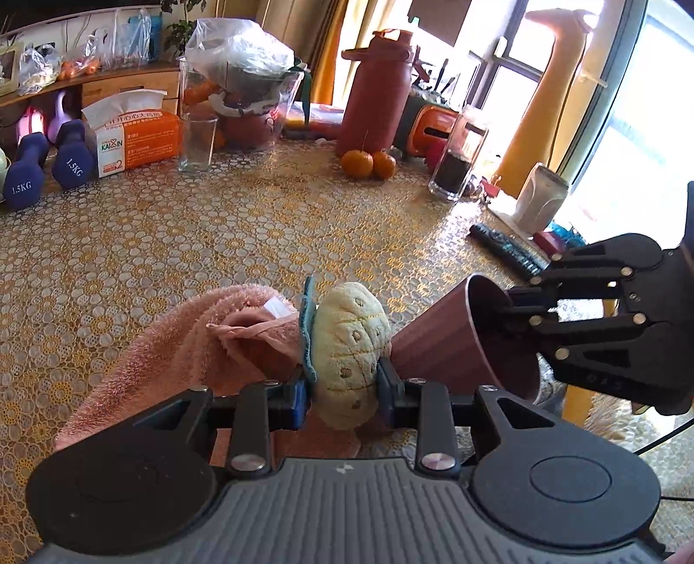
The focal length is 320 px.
Estimate the distance that separates the tissue box located at (135,139) and the remote located at (508,252).
55.8 cm
How far into the scene is the red bottle located at (373,91), counting from the camera?
47.2 cm
Straight-line distance, the cup located at (451,339) to the bagged fruit jug located at (247,96)?
47.9 cm
